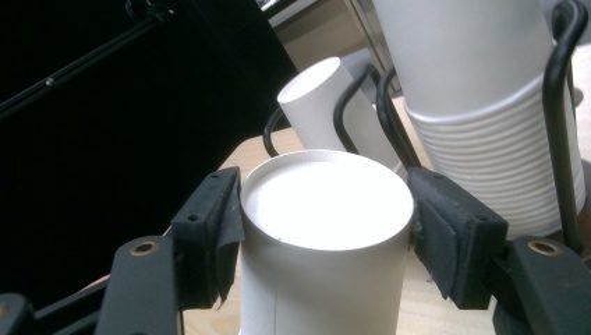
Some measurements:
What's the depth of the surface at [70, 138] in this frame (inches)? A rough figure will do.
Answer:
42 in
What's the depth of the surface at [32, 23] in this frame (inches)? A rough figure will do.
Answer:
40 in
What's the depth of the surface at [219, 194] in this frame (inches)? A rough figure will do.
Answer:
3 in
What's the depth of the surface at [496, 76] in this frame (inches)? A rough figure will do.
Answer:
5 in
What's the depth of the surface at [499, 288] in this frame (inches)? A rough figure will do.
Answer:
3 in
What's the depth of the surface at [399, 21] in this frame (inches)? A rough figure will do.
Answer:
5 in
